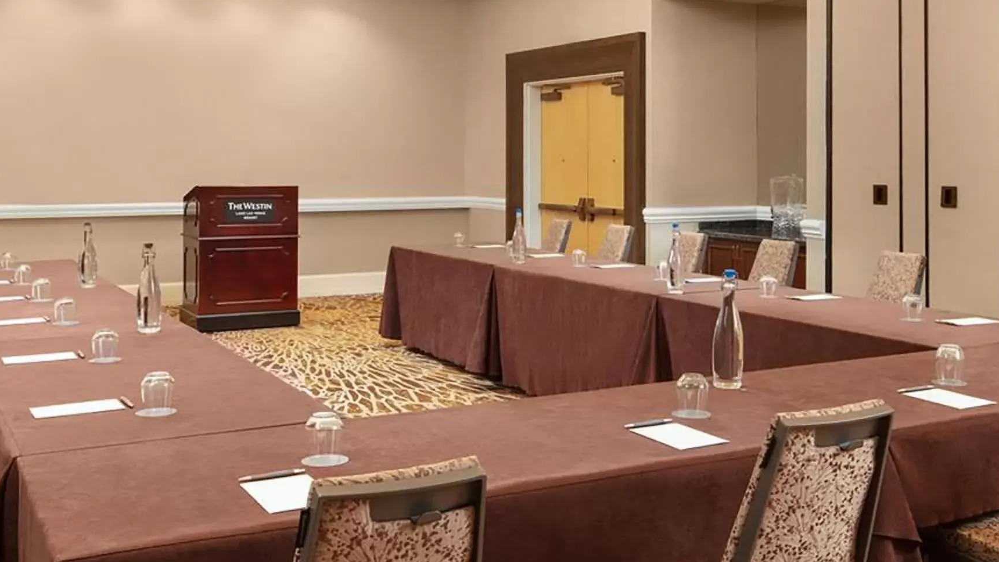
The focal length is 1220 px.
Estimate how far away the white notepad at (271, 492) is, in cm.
241.6
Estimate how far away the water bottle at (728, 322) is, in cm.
350.8
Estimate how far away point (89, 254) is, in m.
6.219
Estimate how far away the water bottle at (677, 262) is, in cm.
568.0
